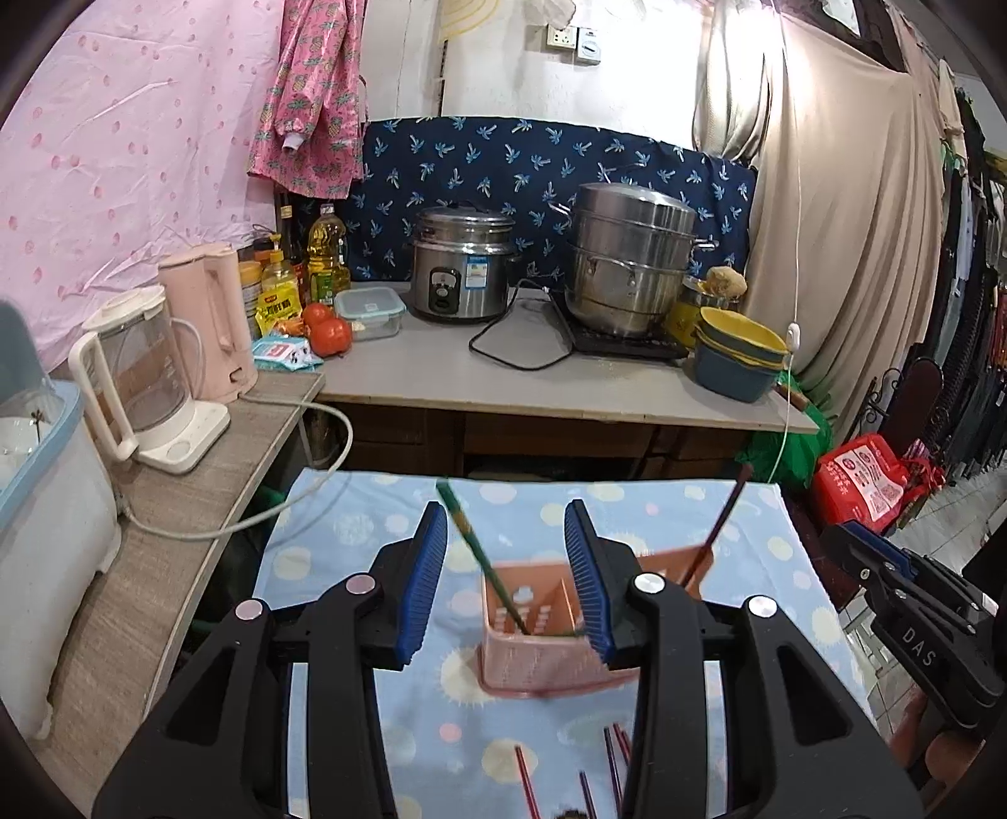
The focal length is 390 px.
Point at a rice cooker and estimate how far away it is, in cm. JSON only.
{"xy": [462, 264], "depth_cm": 80.6}
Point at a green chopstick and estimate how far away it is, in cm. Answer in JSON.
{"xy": [479, 555], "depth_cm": 24.2}
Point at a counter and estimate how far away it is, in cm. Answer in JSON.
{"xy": [536, 385], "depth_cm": 70.4}
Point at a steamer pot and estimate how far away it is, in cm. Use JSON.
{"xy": [630, 258], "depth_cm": 71.9}
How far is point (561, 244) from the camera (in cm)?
108.3
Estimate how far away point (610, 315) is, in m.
0.80
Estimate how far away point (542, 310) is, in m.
1.05
